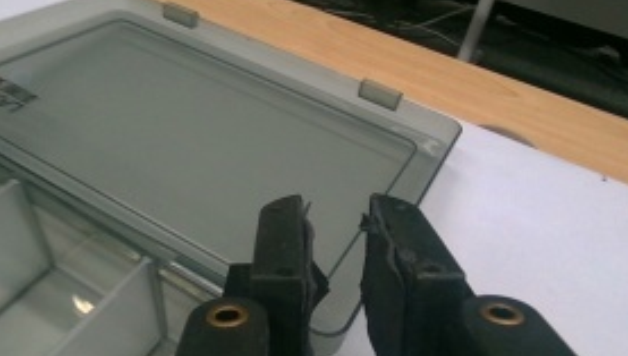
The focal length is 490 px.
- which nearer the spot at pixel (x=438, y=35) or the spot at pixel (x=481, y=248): The spot at pixel (x=481, y=248)
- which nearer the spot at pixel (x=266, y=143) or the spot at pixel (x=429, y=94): The spot at pixel (x=266, y=143)
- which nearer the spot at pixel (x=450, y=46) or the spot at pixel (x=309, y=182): The spot at pixel (x=309, y=182)
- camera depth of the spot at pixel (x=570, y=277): 19.4cm
